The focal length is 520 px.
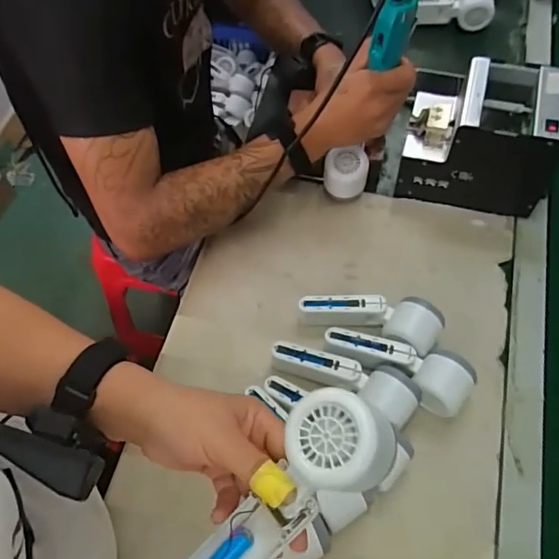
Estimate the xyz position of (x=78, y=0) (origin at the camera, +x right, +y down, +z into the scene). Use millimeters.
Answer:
(-231, -321, 601)

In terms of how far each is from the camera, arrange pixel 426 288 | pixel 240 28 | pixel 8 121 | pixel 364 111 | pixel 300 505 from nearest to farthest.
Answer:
1. pixel 300 505
2. pixel 364 111
3. pixel 426 288
4. pixel 240 28
5. pixel 8 121

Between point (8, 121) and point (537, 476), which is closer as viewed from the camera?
point (537, 476)

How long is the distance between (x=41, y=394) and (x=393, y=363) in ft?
1.225

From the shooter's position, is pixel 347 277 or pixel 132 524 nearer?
pixel 132 524

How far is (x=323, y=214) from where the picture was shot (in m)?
0.723

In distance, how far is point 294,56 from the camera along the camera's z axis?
0.804 metres

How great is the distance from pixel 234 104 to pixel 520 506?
3.567 feet

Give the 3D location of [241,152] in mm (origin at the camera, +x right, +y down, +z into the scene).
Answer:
(-45, -151, 621)

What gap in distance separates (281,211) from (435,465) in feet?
1.247

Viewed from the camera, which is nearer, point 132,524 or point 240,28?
point 132,524

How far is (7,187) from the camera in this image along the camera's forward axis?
1.534 metres

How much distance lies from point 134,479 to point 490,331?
0.445 m

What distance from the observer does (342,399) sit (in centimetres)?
30.6

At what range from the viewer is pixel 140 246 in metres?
0.625

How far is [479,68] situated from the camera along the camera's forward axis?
25.08 inches

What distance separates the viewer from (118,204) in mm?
599

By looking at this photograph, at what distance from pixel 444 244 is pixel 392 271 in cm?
8.2

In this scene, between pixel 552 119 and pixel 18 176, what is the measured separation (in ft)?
5.084

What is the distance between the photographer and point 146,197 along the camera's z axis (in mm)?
596

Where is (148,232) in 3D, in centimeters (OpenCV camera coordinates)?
(-15.6, -5.5, 61.1)

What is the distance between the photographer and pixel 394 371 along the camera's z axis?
563mm

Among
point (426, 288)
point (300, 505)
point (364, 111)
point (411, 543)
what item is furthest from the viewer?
point (426, 288)
